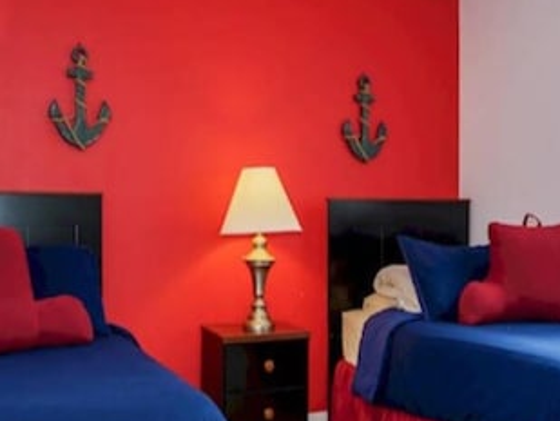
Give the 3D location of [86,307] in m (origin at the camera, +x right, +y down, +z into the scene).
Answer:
(-0.72, 0.36, 2.63)

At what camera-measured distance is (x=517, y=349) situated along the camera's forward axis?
247 cm

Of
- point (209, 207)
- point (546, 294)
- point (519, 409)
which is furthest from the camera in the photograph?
point (209, 207)

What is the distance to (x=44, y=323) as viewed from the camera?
2.36m

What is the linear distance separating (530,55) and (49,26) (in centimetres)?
235

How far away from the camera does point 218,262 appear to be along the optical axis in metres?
3.56

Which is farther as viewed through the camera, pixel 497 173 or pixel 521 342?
pixel 497 173

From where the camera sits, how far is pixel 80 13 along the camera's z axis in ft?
10.9

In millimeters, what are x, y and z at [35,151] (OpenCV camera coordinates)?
(-1102, -263, 3211)

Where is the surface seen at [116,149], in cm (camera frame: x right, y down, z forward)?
(-77, -28, 336)

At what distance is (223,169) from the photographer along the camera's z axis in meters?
3.58

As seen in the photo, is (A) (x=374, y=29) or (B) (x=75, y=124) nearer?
(B) (x=75, y=124)

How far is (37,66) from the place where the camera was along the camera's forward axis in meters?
3.23

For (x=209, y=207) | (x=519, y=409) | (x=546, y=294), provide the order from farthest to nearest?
1. (x=209, y=207)
2. (x=546, y=294)
3. (x=519, y=409)

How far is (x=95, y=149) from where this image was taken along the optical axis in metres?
3.32

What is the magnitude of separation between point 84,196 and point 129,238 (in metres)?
0.29

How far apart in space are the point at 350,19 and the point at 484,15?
2.50ft

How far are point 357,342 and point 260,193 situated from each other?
2.97 feet

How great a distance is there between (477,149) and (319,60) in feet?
3.38

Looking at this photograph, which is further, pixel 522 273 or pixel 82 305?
pixel 522 273

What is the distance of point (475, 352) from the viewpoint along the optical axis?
8.51ft

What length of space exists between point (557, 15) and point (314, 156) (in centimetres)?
137

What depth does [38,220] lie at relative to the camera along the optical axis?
3.15m
